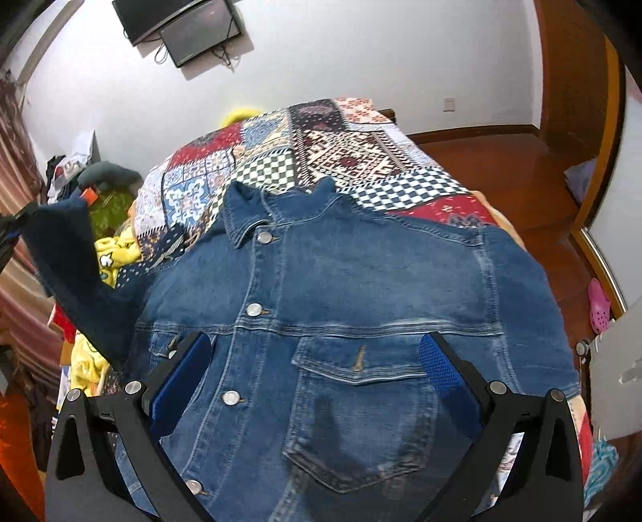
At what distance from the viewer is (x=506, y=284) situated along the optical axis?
0.196 meters

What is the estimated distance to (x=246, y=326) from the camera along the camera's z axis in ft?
0.854

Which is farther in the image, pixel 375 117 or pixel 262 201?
pixel 375 117

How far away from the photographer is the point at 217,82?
98.9cm

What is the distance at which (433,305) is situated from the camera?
21.4 centimetres

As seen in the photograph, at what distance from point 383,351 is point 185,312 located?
0.256 metres

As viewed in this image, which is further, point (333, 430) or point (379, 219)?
point (379, 219)

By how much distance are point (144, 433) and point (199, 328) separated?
254 mm

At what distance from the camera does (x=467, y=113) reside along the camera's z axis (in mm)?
1163

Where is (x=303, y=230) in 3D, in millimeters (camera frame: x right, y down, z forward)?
(-14, -46, 319)

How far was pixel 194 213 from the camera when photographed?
0.562 m

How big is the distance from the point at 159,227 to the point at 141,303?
282mm

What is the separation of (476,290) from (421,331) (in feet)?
0.233

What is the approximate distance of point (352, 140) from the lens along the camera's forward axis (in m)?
0.510

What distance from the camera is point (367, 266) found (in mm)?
267

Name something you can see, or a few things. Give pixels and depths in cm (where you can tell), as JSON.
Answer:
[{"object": "patchwork bedspread", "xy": [321, 152], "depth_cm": 48.7}, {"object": "blue denim jacket", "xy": [329, 281], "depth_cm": 26.9}, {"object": "TV", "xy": [180, 24]}, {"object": "dark raised sleeve", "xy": [68, 249]}]

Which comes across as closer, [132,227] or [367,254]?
[367,254]

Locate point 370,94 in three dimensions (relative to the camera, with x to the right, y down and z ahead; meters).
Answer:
(0.323, -0.971, 1.126)
